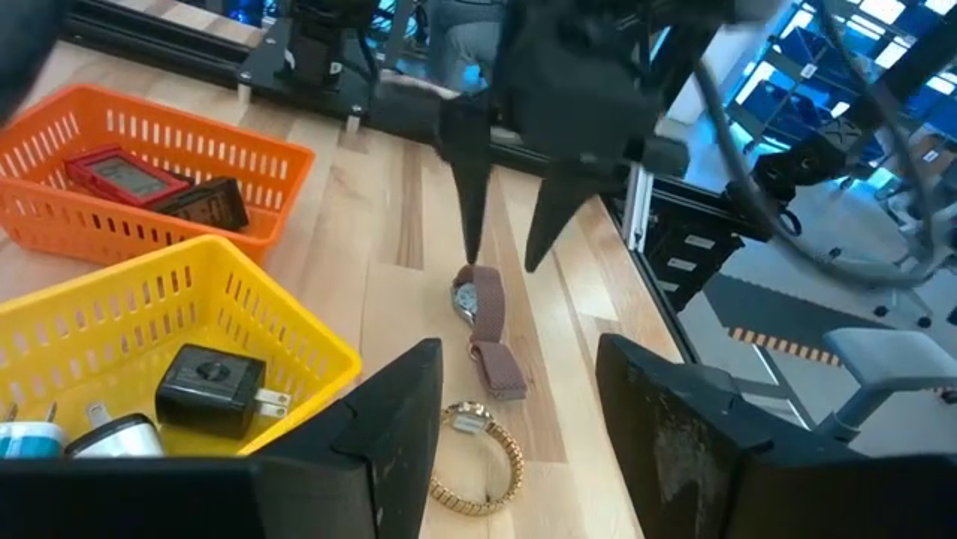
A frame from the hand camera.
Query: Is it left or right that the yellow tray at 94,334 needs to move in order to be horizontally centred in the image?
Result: Right
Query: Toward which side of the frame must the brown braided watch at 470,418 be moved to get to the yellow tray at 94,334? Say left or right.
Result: Left
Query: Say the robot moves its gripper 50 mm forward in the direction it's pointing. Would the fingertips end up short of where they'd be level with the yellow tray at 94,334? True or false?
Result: True
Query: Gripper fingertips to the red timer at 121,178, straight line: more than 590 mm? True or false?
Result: False
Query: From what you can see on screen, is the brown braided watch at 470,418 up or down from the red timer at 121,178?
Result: Down
